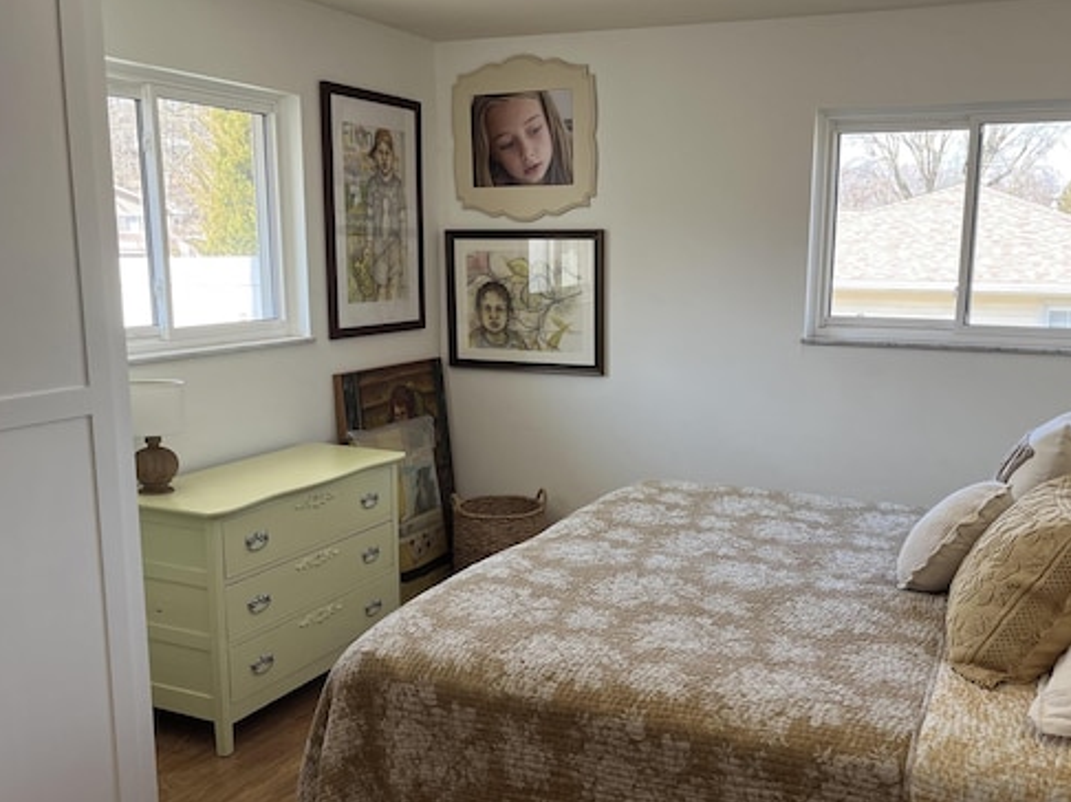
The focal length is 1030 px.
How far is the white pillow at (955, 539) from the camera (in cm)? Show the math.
Edges: (989, 480), (908, 591)
True size ≈ 33.0 cm
Size in the image = √((989 - 908)² + (591 - 480)²) = 137 px
Depth = focal length × true size / size in the image = 1030 × 33.0 / 137 = 248.1 cm
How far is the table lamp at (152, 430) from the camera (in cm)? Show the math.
Edges: (155, 378), (155, 494)
True size ≈ 34.5 cm
Size in the image = 494 - 378 = 116 px
Depth = focal length × true size / size in the image = 1030 × 34.5 / 116 = 306.3 cm
